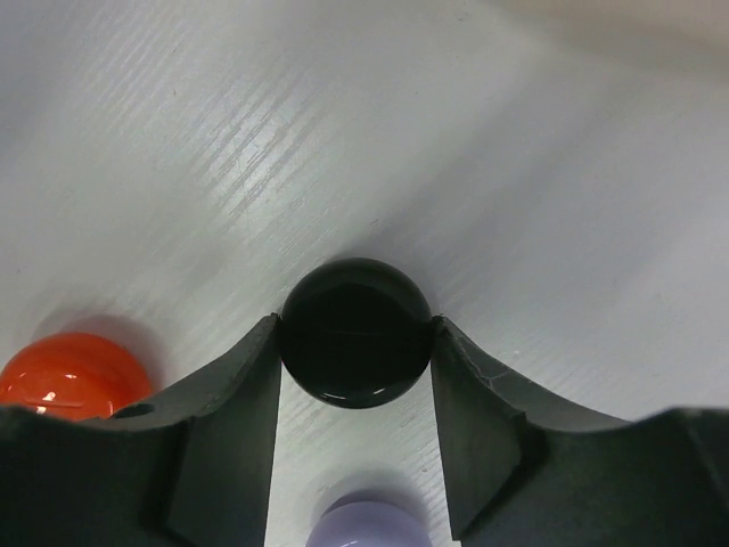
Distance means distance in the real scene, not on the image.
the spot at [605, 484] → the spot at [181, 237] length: 136 mm
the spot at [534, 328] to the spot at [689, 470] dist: 120 mm
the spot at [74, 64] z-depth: 134 mm
